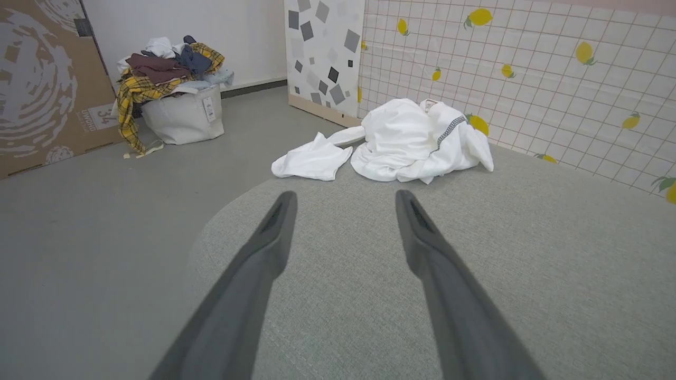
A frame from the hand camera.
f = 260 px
Estimate the distance from the camera to the point at (516,263). Answer: 10 in
Give the depth of the garment @ (406,140) relative to the camera. Answer: 15 in
From the camera's point of view, is the point at (505,190) more than 9 in away? Write 1 for yes and 0 for no. Answer: 1
From the camera, how far is the point at (377,19)? Answer: 42 in
I want the one farther from the camera, the point at (479,162) or the point at (91,325). Answer: the point at (91,325)
is the point at (307,44) closer than 90 in to the camera
Write 1 for yes and 0 for no. Answer: 1
Give me the range from the camera to the point at (128,107). Answer: 42 in
How far does the point at (91,325) sit from the point at (307,44)? Answer: 56 in
